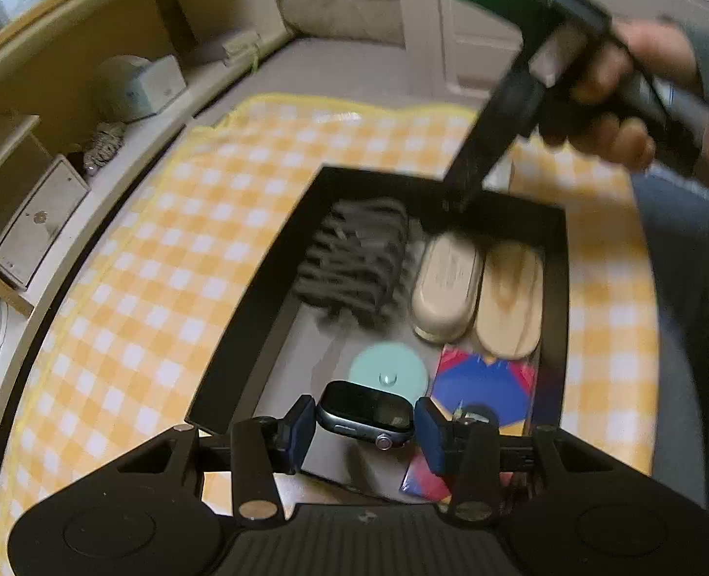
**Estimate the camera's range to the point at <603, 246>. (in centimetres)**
23.4

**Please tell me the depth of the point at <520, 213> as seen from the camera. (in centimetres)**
22.6

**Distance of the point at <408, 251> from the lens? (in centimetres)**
27.0

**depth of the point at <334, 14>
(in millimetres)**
537

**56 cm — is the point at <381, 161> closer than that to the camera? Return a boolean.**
true

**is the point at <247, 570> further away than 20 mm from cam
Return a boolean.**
true

